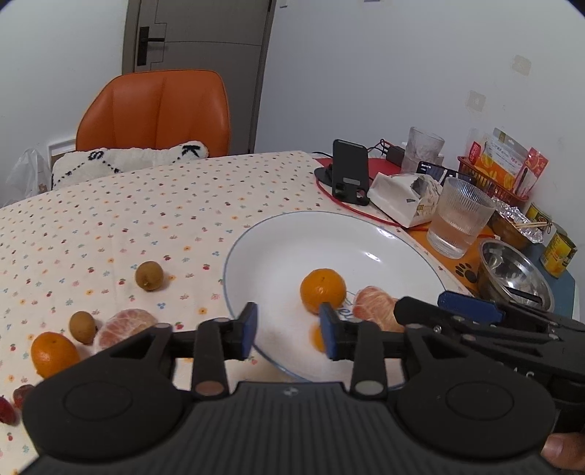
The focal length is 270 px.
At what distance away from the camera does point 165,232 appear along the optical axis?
0.968 feet

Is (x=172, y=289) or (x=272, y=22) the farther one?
(x=272, y=22)

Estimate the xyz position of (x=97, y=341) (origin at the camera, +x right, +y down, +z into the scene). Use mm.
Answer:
(-142, 71, 154)

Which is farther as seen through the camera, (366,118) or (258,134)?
(258,134)

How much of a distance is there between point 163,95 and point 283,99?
933mm

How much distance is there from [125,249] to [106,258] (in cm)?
2.6

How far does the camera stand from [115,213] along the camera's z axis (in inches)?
12.23

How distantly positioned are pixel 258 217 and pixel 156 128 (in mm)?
561

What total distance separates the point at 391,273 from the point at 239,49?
5.493ft

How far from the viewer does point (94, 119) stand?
562mm

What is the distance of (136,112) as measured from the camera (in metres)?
0.62

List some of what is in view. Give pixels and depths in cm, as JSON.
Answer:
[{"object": "peeled mandarin", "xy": [372, 310], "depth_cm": 21.7}, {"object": "steel bowl", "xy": [515, 274], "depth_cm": 30.6}, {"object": "tissue pack", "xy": [402, 197], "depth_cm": 37.1}, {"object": "phone stand", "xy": [348, 171], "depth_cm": 43.3}, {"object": "red basket", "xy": [494, 179], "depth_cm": 55.4}, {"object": "orange chair", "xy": [157, 113], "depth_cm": 65.2}]

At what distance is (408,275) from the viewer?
26.9 cm

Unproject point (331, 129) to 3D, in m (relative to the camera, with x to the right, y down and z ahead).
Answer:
(0.189, -0.527, 1.167)

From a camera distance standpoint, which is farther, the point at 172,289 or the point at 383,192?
the point at 383,192

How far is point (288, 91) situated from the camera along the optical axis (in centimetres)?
135.2

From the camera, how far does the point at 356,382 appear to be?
6.4 cm

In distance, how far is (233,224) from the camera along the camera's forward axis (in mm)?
328
